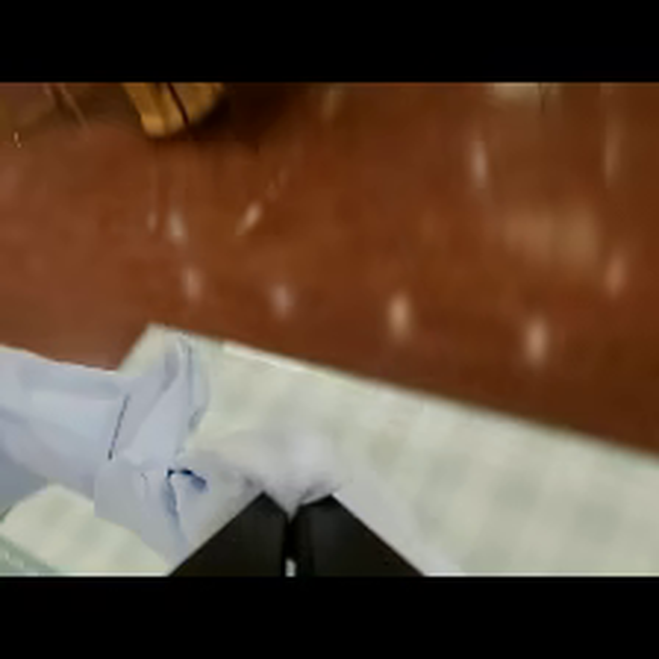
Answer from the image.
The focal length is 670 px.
**Question:** Say how far the surface at column 539, row 416 is from the surface at column 598, row 416. (in centimeters)
**Answer:** Around 5.8 centimeters.

**Question:** Taking the surface at column 263, row 536 as the closer one, how much farther is the surface at column 598, row 416? (in centimeters)
**Answer:** Around 56.0 centimeters.

**Question:** whether the surface at column 428, row 516 is farther from the viewer than the surface at column 316, row 554
**Answer:** Yes.

